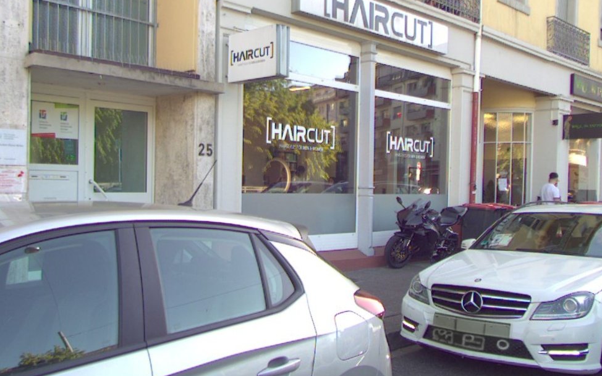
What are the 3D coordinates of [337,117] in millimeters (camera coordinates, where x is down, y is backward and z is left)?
(-1136, -10378, -580)

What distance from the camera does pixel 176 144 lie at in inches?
310

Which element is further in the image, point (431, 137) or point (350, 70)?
point (431, 137)

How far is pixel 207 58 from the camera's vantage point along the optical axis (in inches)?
303

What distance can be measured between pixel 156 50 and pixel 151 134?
110cm

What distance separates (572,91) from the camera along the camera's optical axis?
16363 millimetres

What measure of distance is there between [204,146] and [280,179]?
6.72 meters

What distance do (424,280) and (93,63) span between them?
396 cm

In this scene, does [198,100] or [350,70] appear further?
[350,70]

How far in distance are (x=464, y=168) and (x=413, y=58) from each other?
8.14 feet

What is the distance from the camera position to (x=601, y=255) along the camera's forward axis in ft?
18.8

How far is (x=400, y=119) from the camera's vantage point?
50.3ft

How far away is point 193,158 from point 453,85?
675 cm

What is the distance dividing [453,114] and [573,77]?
220 inches

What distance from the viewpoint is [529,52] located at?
1454 centimetres

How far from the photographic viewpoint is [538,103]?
1623 cm

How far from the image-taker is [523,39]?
13962mm

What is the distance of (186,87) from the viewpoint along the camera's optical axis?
7.65 meters

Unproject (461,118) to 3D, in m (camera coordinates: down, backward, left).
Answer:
(-1.32, -12.55, -3.10)

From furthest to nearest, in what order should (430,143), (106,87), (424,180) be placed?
(424,180) > (430,143) > (106,87)

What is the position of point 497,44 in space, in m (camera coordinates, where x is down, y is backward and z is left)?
(-2.87, -13.36, -4.02)

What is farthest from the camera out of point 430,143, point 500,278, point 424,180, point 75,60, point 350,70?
point 424,180

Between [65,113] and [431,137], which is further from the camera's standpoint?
[431,137]
